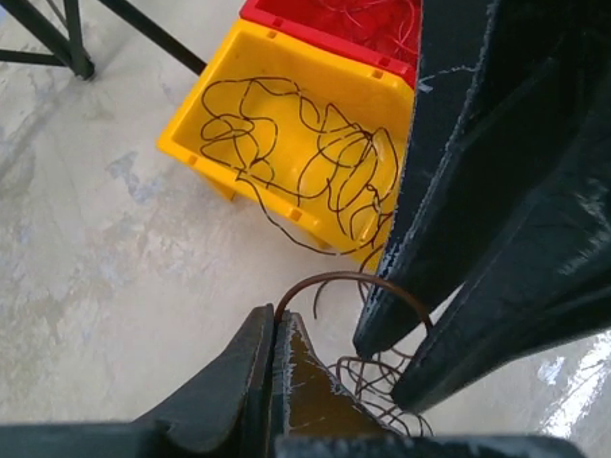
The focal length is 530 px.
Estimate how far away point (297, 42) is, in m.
0.382
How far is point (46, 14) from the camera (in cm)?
55.3
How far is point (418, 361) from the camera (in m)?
0.120
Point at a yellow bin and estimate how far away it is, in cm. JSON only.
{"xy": [294, 127], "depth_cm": 44.6}
